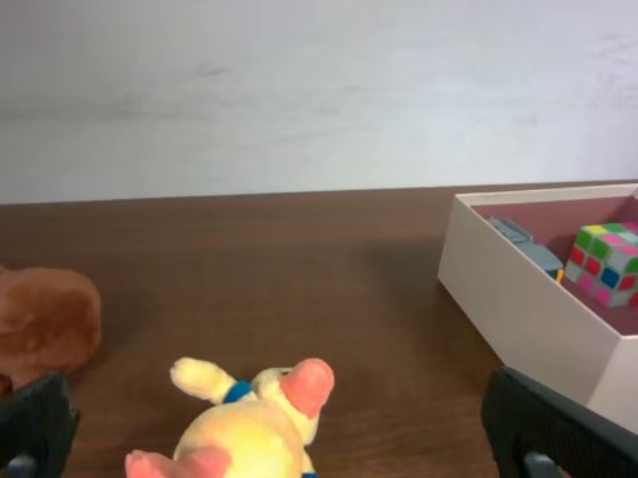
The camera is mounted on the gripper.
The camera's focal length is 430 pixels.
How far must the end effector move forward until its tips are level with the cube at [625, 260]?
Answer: 24.8cm.
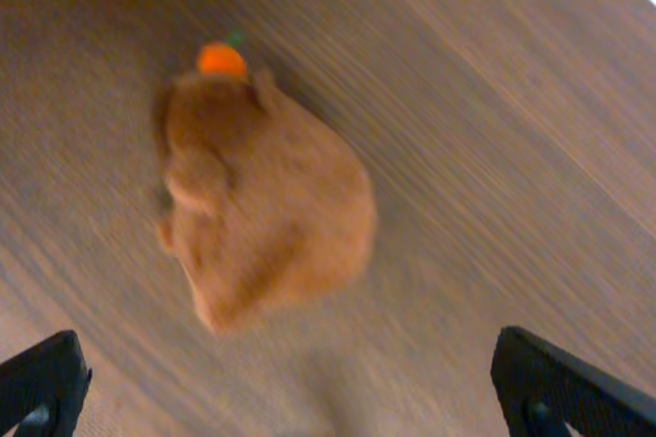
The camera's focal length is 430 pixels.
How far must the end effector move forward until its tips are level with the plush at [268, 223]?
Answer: 6.8cm.
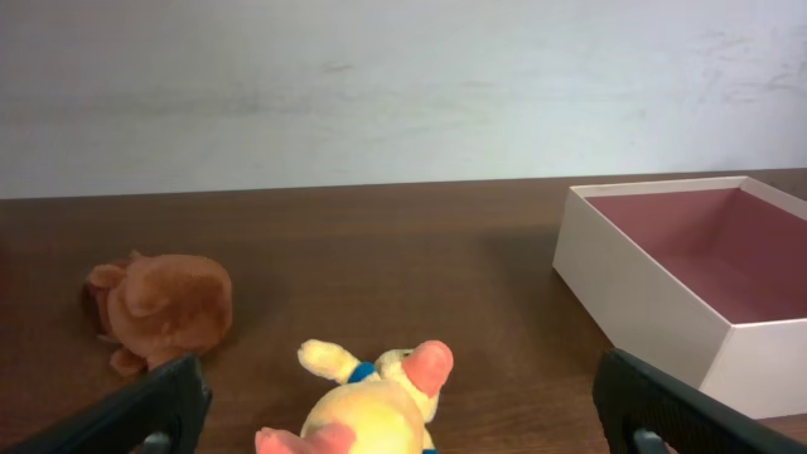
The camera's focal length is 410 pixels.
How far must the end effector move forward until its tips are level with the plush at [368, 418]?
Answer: 7.0cm.
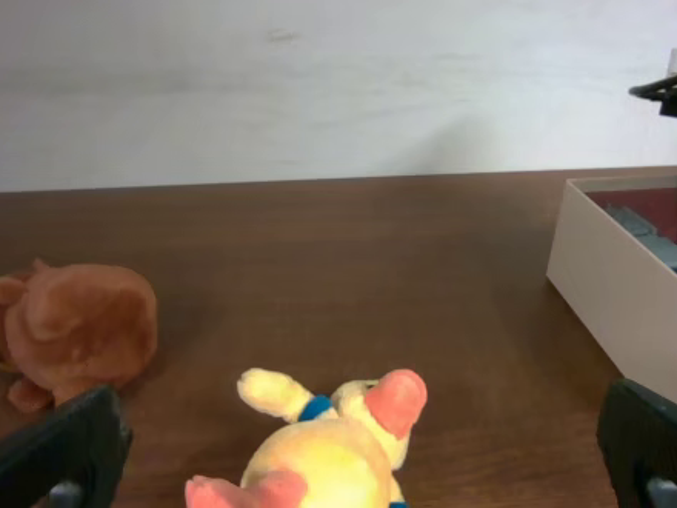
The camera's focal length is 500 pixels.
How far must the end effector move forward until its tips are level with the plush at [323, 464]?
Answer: 7.0cm.
